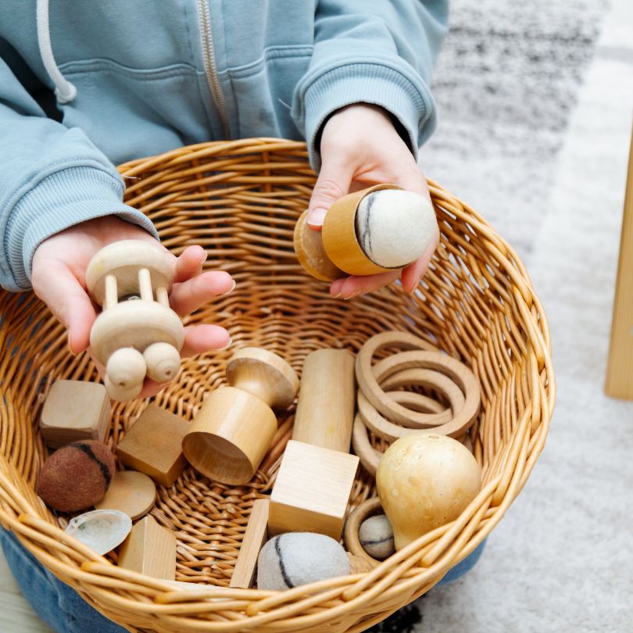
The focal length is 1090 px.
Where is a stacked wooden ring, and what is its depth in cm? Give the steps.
Pixel: (410, 404)
Opposite edges: (359, 409), (474, 376)
Apparent size = sqrt((474 - 359)**2 + (409 - 376)**2) = 120 px
True size ~ 7.8 cm
Distance = focal length * true size / apparent size = 1090 * 7.8 / 120 = 70.8 cm
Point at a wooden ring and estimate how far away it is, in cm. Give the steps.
Pixel: (427, 363)
Opposite edges: (358, 379), (478, 393)
Apparent size = sqrt((478 - 358)**2 + (393 - 379)**2) = 121 px
True size ~ 7.8 cm
Distance = focal length * true size / apparent size = 1090 * 7.8 / 121 = 70.3 cm
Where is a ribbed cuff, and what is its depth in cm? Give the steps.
Pixel: (62, 213)
Opposite edges: (5, 246), (119, 180)
Apparent size = sqrt((119 - 5)**2 + (246 - 180)**2) = 132 px
True size ~ 7.9 cm
Distance = focal length * true size / apparent size = 1090 * 7.9 / 132 = 65.2 cm
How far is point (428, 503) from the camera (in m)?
0.60
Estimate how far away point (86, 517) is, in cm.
64.1
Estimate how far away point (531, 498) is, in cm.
79.6
